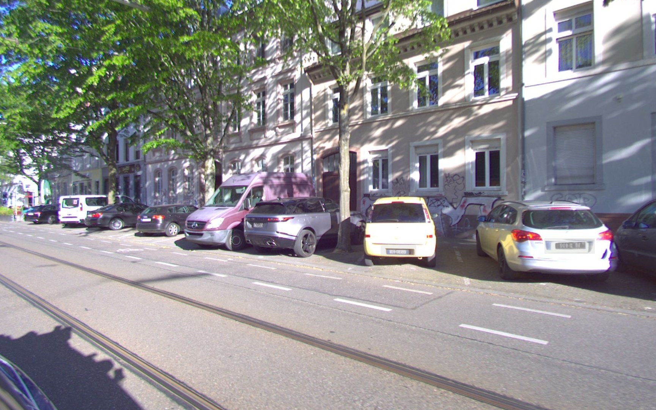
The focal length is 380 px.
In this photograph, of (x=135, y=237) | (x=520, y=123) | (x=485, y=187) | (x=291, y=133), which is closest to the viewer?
(x=520, y=123)

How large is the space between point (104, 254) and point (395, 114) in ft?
37.1

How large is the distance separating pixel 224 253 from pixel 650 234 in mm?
10179

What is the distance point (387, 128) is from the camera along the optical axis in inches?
609

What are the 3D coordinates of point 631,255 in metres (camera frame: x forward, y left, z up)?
(6.31, -4.97, -0.79)

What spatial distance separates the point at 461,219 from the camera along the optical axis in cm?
1360

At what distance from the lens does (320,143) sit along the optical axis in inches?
702

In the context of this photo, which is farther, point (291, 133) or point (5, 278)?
point (291, 133)

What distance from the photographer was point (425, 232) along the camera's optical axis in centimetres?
844

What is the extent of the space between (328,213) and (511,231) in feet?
18.4

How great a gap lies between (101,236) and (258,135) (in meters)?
9.22

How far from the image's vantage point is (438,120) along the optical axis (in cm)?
1408

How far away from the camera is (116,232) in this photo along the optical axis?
2015 cm

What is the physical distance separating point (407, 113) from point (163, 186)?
2031 centimetres

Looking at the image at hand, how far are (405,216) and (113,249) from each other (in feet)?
32.8

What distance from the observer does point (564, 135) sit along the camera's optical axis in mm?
11702

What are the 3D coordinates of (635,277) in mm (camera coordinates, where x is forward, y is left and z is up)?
(7080, -5644, -1290)

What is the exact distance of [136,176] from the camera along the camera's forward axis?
30965 mm

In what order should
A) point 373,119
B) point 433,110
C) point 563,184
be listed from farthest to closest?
point 373,119 > point 433,110 > point 563,184

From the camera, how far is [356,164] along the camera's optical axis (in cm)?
2025

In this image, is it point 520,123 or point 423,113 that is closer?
point 520,123

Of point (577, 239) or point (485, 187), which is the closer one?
point (577, 239)

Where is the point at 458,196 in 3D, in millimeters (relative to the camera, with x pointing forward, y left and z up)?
(13710, -4693, 298)
